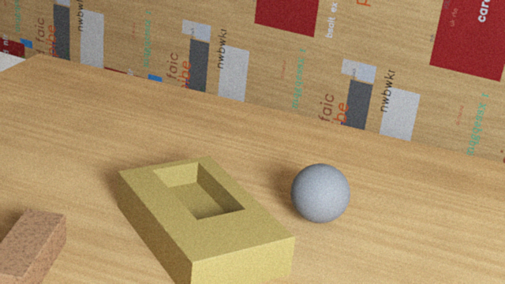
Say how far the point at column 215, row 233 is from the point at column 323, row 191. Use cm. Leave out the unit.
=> 8.5
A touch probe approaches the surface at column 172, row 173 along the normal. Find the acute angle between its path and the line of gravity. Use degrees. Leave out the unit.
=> 90
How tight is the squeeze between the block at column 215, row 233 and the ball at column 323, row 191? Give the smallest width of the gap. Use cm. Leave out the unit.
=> 3.2
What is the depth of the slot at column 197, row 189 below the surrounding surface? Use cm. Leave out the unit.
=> 1.6
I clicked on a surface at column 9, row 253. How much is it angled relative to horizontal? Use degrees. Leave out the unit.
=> 0
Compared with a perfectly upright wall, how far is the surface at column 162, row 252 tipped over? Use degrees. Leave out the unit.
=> 0
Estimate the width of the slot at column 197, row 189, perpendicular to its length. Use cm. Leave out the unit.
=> 3.3
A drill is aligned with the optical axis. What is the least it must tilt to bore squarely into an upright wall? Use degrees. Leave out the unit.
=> 26
